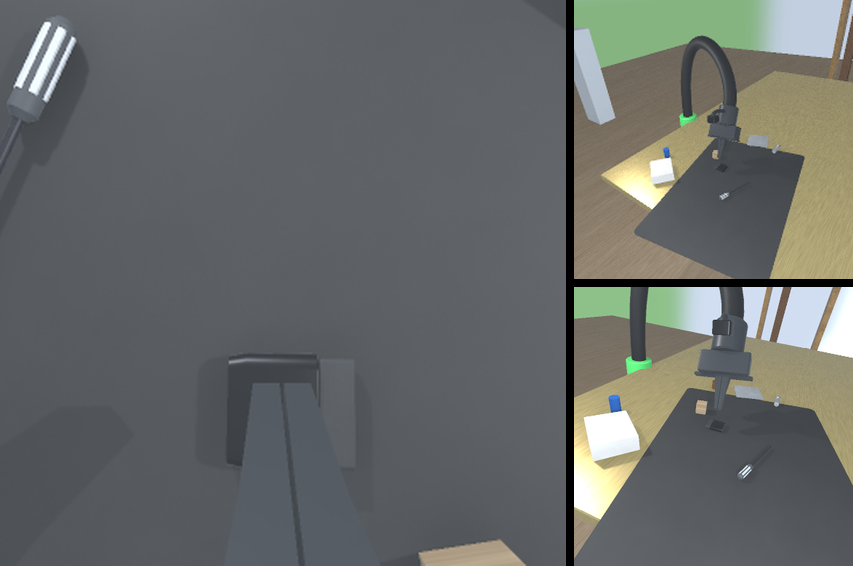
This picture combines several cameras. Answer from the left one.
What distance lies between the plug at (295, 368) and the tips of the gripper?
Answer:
Approx. 4.2 cm.
